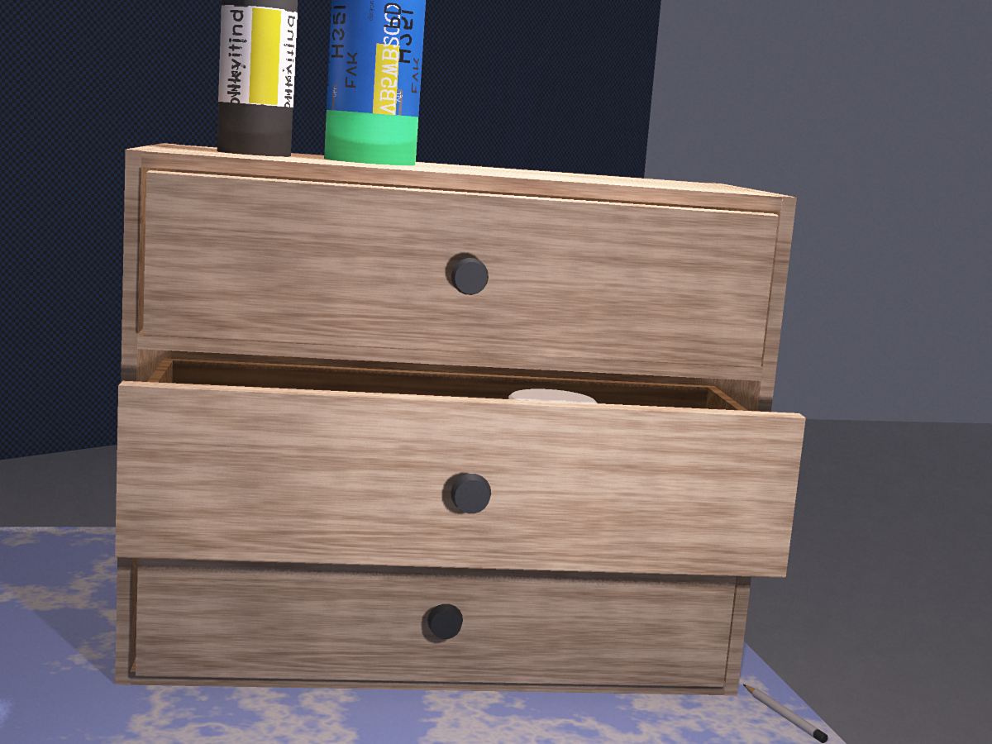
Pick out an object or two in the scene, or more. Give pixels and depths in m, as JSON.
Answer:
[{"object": "pen", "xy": [788, 714], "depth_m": 1.029}]

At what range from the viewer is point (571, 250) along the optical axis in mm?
966

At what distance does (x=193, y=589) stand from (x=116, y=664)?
0.091 meters

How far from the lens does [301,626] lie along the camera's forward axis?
39.38 inches

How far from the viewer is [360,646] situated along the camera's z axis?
101.0cm

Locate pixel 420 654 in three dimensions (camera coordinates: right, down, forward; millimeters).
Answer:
(-61, 227, 1017)

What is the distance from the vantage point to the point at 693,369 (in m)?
1.009

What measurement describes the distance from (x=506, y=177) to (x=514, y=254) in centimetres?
5.9

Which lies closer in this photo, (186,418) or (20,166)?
(186,418)

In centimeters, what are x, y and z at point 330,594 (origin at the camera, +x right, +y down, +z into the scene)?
(-13.1, 17.6, 99.8)

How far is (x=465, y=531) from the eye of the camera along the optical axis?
2.920ft

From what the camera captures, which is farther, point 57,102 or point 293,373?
point 57,102

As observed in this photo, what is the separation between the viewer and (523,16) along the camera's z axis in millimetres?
5794

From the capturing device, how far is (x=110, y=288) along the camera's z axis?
4606 millimetres

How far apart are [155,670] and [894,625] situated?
291.5cm

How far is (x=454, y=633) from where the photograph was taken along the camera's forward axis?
0.987 m

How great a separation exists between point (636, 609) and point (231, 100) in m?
0.524

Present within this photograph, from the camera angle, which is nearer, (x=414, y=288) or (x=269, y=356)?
(x=414, y=288)
